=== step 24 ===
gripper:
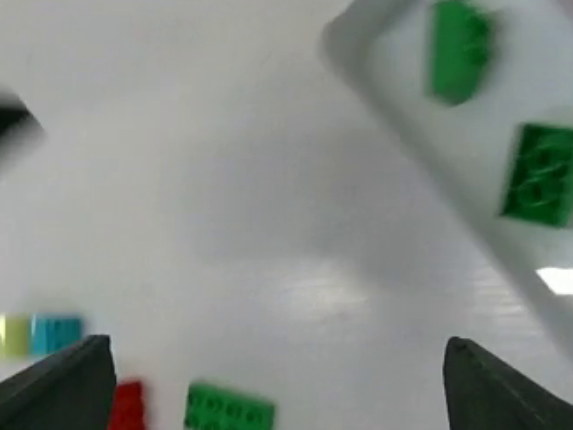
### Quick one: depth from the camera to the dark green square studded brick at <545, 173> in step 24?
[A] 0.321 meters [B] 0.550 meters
[A] 0.321 meters

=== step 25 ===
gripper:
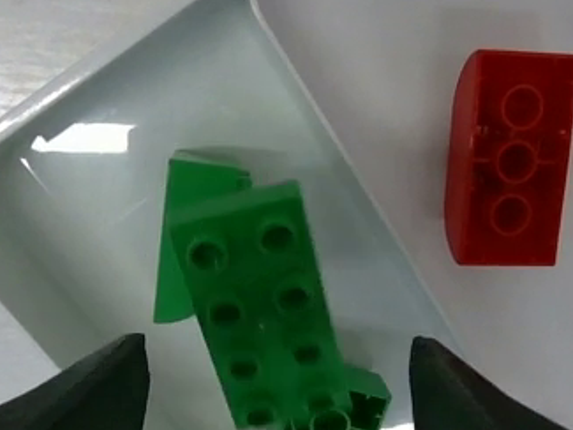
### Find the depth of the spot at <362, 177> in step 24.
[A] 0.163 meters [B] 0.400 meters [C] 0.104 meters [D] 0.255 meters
[B] 0.400 meters

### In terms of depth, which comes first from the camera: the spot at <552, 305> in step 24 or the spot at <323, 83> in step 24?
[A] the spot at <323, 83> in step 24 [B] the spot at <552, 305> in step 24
[B] the spot at <552, 305> in step 24

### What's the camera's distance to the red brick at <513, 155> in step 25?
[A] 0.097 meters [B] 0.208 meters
[B] 0.208 meters

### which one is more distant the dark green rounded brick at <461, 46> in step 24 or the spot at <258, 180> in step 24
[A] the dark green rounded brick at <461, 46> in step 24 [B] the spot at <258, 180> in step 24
[B] the spot at <258, 180> in step 24

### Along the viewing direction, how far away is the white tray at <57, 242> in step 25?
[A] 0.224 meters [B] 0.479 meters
[A] 0.224 meters

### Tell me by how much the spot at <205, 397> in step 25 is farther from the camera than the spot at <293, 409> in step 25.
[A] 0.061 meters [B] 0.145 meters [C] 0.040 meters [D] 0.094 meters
[A] 0.061 meters

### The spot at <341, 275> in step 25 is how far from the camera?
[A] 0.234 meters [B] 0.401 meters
[A] 0.234 meters

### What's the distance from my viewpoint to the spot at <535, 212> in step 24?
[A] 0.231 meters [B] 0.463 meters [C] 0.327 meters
[C] 0.327 meters

